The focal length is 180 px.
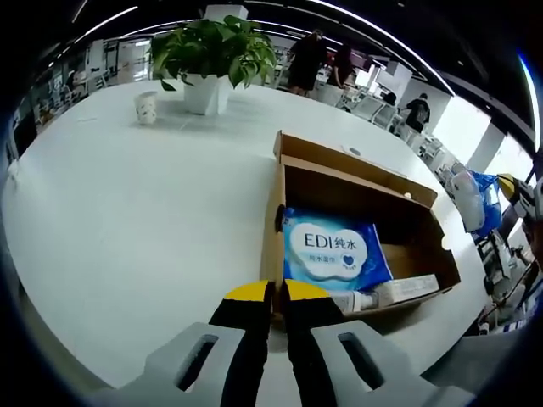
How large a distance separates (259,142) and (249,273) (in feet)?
0.995

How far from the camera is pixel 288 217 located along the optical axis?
227 mm

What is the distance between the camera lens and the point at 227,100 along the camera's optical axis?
580 mm

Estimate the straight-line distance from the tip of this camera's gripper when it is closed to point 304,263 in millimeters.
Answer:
75

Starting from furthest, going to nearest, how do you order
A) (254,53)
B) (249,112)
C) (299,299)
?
1. (249,112)
2. (254,53)
3. (299,299)

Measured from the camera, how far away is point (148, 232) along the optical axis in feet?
0.617

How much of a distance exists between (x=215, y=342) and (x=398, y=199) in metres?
0.282

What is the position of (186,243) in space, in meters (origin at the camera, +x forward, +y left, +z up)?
(0.197, 0.113, -0.053)

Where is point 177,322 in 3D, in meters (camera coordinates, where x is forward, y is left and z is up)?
(0.132, 0.104, -0.127)

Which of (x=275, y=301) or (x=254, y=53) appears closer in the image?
(x=275, y=301)

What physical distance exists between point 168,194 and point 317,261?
0.232 meters

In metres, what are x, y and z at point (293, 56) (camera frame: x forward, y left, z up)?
(2.063, -0.254, 2.211)

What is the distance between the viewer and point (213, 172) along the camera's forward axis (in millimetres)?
295

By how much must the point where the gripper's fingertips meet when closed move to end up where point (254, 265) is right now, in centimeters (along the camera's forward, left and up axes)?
(7.8, 2.5, -2.7)

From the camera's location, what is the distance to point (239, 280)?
0.610 feet

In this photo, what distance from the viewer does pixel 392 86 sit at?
8.605 feet

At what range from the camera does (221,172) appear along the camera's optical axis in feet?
0.980

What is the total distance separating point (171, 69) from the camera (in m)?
0.313

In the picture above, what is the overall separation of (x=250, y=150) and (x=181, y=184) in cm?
16.6

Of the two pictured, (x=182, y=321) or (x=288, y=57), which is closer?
(x=182, y=321)

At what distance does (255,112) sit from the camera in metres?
0.540

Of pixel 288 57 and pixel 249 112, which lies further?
pixel 288 57

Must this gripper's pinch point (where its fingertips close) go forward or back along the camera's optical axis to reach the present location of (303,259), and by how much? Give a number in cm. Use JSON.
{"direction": "forward", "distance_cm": 6.8}

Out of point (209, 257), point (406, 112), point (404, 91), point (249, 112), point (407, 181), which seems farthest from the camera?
point (404, 91)

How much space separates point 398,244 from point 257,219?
0.259 meters

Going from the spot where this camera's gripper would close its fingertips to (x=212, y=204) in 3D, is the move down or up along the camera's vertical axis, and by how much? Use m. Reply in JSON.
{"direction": "up", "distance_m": 0.045}

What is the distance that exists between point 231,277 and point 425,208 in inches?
13.03
